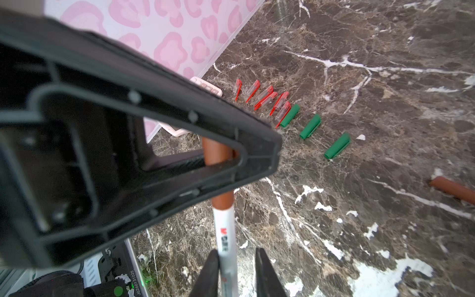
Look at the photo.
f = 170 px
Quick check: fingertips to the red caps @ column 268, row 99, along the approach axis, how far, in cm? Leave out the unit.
26.5
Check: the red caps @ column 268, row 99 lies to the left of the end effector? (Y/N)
N
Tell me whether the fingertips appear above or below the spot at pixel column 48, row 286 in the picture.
above
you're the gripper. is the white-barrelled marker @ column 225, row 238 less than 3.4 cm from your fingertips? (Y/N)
Y
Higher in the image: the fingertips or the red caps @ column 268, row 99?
the red caps @ column 268, row 99
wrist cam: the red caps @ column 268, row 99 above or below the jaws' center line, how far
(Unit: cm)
2.3 up
